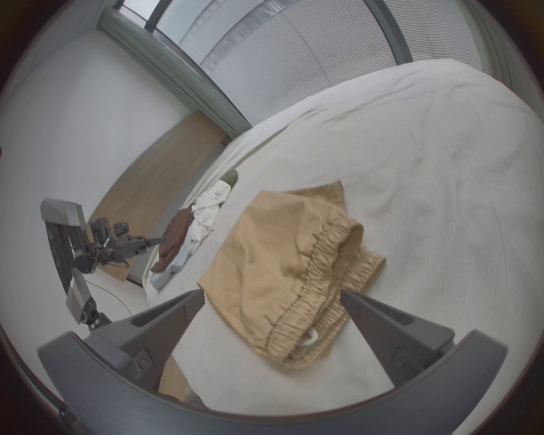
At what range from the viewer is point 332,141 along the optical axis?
12.83 inches

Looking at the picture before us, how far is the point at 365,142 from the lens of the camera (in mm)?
253

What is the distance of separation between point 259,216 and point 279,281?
133 mm

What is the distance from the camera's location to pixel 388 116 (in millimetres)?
250

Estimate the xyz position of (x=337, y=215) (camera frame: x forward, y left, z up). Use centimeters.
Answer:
(16.0, -7.5, 0.3)

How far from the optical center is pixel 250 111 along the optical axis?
1166 mm

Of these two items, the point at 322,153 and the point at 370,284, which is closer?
the point at 370,284

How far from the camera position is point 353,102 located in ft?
1.281

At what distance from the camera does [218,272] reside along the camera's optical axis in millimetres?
235

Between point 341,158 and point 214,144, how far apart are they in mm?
1290

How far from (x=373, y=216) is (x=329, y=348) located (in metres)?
0.165

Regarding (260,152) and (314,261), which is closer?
(314,261)

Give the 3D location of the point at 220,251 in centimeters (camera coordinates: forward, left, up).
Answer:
(28.1, 10.3, -6.6)

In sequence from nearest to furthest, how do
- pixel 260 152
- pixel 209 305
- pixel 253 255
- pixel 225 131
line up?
pixel 253 255
pixel 209 305
pixel 260 152
pixel 225 131

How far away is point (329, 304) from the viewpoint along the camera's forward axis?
0.124 m

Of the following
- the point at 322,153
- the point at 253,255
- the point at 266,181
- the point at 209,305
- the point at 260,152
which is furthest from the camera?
the point at 260,152

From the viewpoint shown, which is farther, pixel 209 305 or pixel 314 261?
pixel 209 305

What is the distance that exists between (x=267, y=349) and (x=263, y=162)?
1.657 ft

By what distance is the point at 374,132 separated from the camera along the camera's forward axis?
9.93 inches

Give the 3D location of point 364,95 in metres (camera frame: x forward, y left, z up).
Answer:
(0.382, -0.340, 0.451)

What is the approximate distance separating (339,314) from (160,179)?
1199 mm

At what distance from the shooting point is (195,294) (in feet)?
0.270

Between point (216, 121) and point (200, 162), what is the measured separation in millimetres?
471
